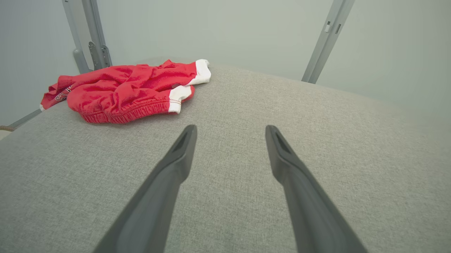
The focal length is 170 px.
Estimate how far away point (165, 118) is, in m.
0.24
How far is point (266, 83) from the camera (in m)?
0.39
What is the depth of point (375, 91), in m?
0.73
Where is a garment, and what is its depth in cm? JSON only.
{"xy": [130, 90], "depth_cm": 21.6}
